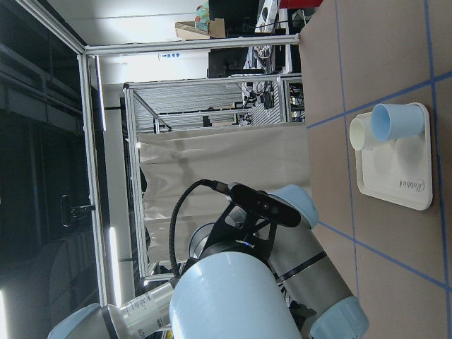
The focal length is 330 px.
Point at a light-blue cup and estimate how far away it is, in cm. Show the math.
Position in the image: (393, 121)
Edges: (397, 104), (397, 138)
Apparent size = 138 - 104 = 34 px
Physical size: about 6.4 cm
Distance = focal length * physical size / apparent size = 330 * 6.4 / 34 = 62.1 cm
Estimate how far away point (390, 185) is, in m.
0.788
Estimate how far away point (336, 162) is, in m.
1.115
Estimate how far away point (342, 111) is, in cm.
103.5
